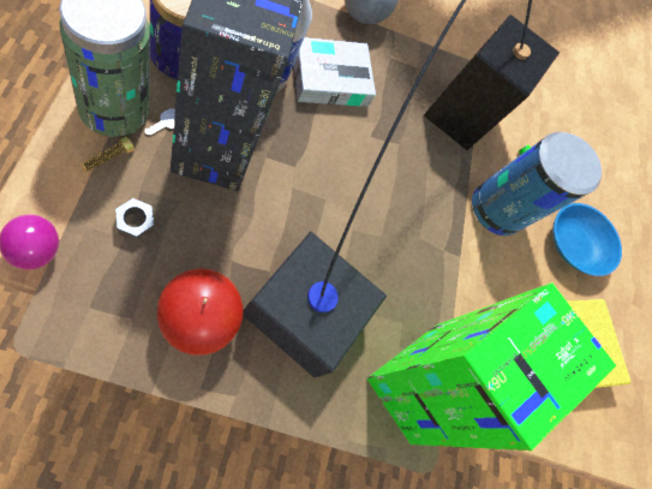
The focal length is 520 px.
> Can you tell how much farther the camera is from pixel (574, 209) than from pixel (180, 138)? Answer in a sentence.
It's 18.3 centimetres deeper.
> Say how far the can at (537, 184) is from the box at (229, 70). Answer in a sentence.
That's roughly 31.5 centimetres.
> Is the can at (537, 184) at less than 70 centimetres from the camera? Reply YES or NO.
YES.
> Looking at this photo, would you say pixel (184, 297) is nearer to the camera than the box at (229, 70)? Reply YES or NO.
NO.
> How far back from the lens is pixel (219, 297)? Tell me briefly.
About 41.8 centimetres.
